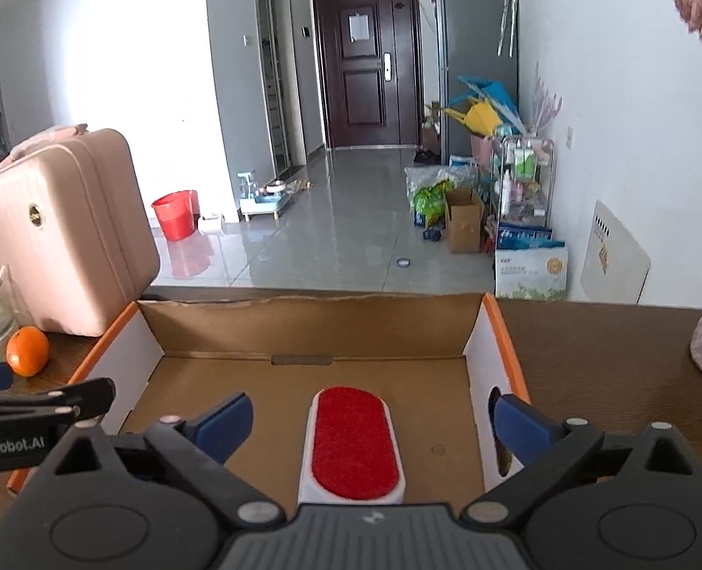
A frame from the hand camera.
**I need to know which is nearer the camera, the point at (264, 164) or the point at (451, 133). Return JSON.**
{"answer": "point at (451, 133)"}

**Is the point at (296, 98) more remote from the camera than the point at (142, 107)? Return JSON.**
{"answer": true}

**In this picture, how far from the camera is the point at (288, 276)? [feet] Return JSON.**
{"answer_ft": 6.9}

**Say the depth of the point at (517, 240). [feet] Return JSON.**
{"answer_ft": 5.1}

